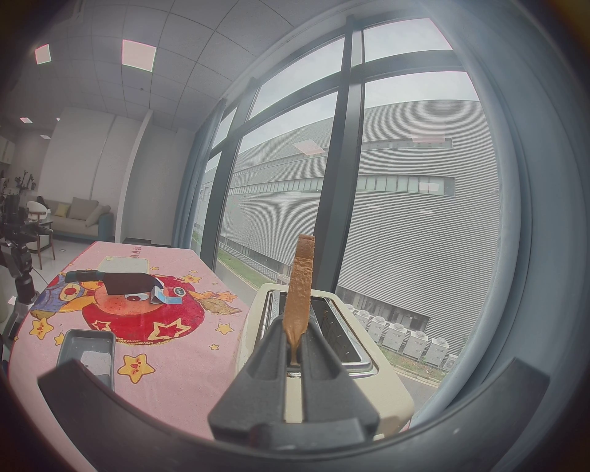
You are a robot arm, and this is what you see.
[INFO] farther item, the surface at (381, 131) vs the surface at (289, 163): the surface at (289, 163)
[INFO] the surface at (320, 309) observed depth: 19.8 centimetres
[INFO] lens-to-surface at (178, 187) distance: 296.7 centimetres
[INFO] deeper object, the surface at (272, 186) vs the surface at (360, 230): the surface at (272, 186)
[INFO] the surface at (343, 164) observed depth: 59.9 centimetres
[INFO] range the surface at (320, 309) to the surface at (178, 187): 396.8 centimetres
